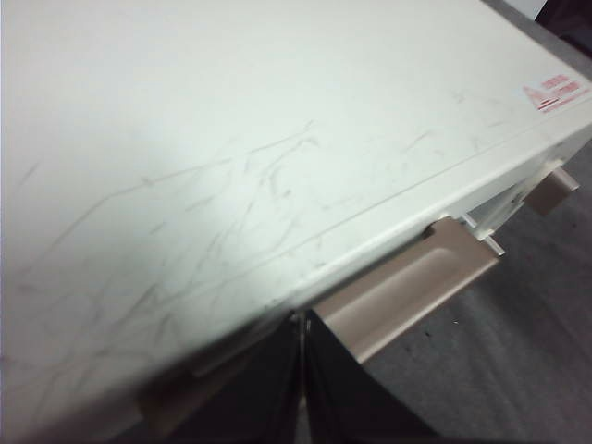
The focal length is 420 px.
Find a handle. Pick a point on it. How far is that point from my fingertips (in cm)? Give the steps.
Where the fingertips would meet: pixel (306, 323), depth ~ 12.3 cm
Handle: pixel (407, 288), depth ~ 15.1 cm
Ahead = object depth - fingertip depth = 15.1 - 12.3 = 2.8 cm
Right of the fingertips ~ 3.6 cm
Down from the fingertips ~ -0.6 cm
Distance = sqrt(ahead**2 + right**2 + down**2) = sqrt(2.8**2 + 3.6**2 + (-0.6)**2) = 4.6 cm
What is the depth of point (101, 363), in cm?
10.5
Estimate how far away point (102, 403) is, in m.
0.105
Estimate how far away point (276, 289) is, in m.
0.127
